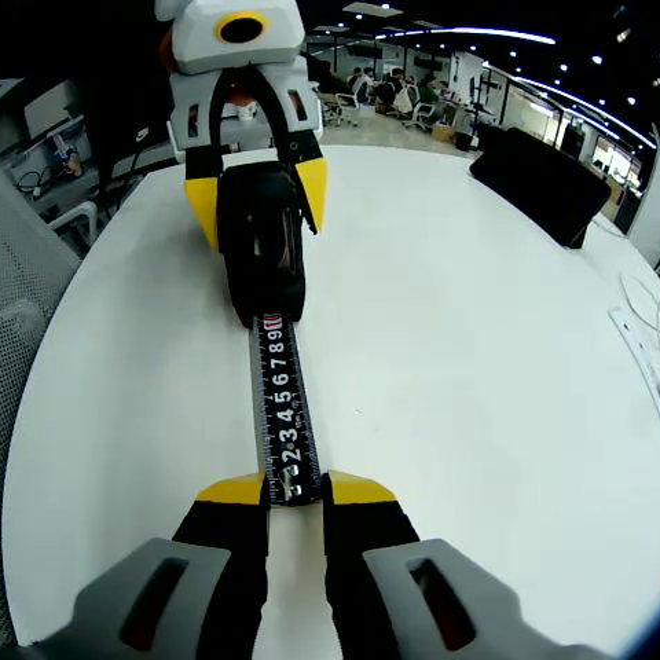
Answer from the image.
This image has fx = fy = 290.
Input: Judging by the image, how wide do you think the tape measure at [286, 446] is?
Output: ~2.5 centimeters
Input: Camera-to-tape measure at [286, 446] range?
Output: ~12.8 centimeters
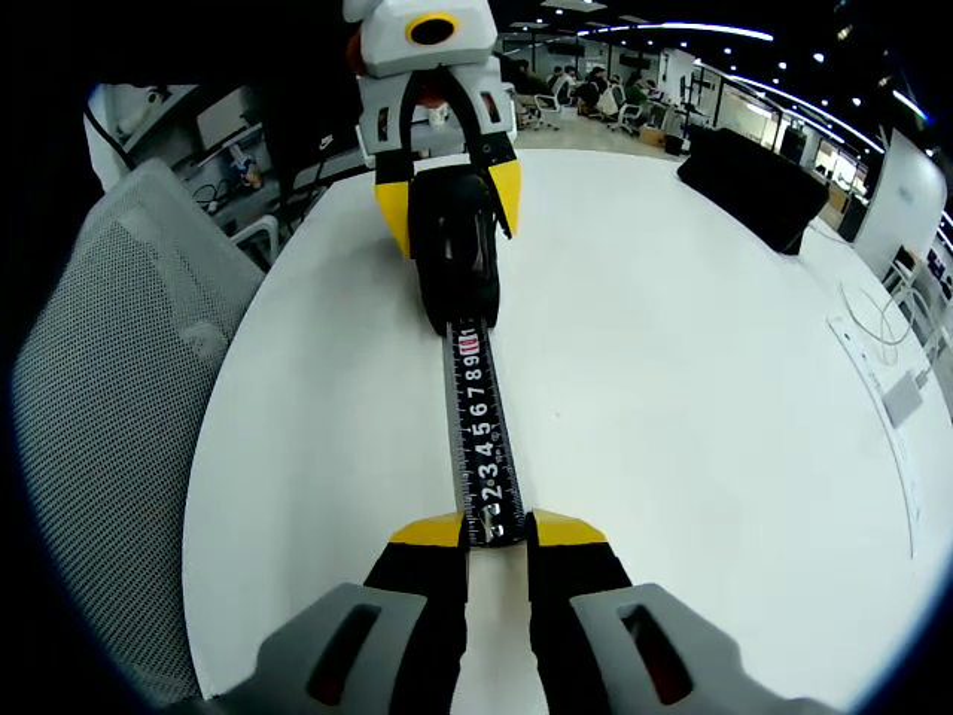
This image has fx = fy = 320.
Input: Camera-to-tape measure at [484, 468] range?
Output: ~13.0 centimeters
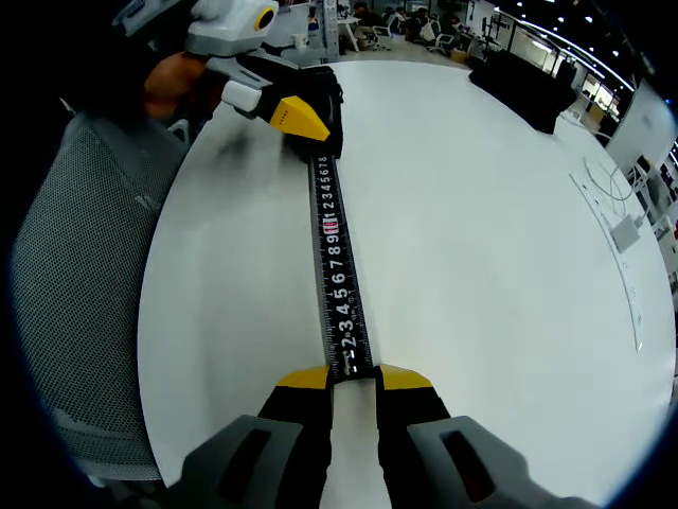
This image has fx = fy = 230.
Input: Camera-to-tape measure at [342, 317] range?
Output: ~12.4 centimeters
